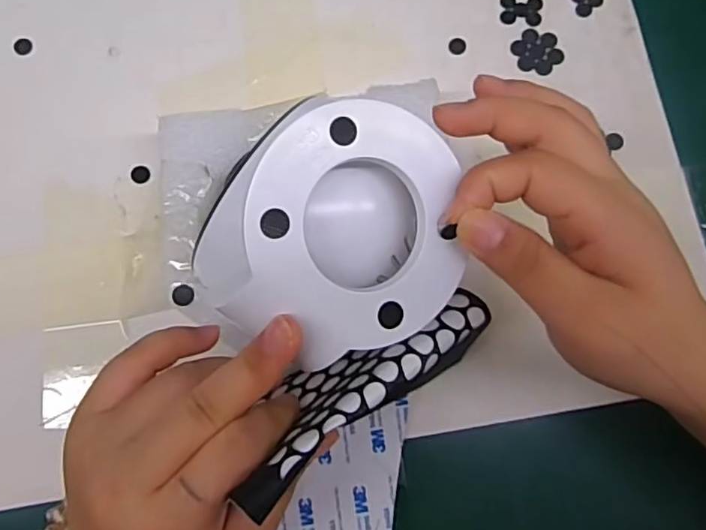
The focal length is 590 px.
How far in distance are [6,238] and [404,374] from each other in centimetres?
23.9

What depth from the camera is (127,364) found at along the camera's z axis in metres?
0.222

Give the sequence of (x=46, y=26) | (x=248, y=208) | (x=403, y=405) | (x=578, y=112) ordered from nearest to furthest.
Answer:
(x=248, y=208) → (x=578, y=112) → (x=403, y=405) → (x=46, y=26)

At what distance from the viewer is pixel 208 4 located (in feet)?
1.119

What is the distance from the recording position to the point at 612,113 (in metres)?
0.339

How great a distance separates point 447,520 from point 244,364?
169mm

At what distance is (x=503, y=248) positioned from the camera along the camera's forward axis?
0.678 feet

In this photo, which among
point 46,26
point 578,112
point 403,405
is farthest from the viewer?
point 46,26

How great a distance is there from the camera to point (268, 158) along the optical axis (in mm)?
189

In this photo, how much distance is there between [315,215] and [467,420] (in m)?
0.156

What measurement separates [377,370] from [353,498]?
0.388ft

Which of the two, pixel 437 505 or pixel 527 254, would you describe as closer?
pixel 527 254

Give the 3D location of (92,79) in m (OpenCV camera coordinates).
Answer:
(-0.153, -0.109, 0.330)

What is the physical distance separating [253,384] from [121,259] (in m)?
0.152

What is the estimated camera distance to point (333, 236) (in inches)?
8.61

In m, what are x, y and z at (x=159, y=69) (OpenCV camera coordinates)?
(-0.115, -0.116, 0.334)

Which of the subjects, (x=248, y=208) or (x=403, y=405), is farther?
(x=403, y=405)

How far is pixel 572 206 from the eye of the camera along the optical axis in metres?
0.200

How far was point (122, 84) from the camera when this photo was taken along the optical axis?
33.1cm

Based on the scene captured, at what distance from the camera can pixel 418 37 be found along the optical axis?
1.130ft

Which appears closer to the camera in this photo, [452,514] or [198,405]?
[198,405]

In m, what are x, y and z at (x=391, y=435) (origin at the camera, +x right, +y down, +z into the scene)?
(0.019, 0.085, 0.304)

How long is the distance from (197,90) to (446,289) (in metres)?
0.201
